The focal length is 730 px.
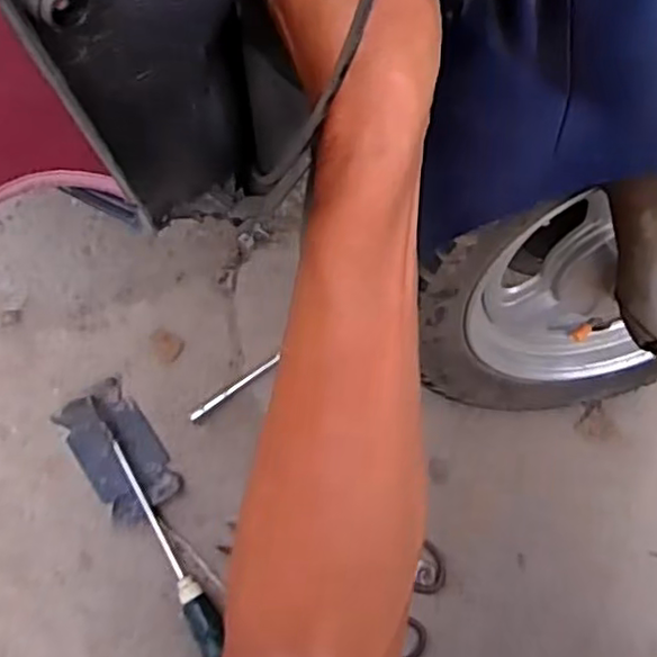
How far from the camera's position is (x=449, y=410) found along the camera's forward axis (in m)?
0.726

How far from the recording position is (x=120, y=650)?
2.254 feet

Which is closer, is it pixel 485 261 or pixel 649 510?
pixel 485 261

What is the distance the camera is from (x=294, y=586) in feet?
1.098

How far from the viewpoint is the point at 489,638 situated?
673 millimetres

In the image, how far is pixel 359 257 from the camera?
0.298 metres

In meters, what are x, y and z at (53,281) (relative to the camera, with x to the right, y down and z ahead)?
(-0.290, -0.052, 0.800)

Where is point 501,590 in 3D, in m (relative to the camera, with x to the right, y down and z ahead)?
(0.160, 0.238, 0.682)

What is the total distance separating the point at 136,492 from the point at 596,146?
55.1 centimetres

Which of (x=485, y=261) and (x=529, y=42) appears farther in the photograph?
(x=485, y=261)

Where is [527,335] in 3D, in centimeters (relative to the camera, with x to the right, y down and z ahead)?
(17.2, 0.6, 62.0)

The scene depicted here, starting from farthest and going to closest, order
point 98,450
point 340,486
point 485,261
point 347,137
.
point 98,450
point 485,261
point 340,486
point 347,137

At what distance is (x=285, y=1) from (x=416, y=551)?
25.5cm

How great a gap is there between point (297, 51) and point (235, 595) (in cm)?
24.0

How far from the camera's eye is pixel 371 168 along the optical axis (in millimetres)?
282

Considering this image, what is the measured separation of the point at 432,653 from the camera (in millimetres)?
674

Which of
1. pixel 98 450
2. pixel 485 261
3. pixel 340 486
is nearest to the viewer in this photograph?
pixel 340 486

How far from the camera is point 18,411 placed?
2.464 ft

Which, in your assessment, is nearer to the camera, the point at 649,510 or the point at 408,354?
the point at 408,354

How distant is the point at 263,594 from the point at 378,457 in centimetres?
7.9

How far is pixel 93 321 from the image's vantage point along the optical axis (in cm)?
78.8

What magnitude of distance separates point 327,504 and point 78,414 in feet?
1.571
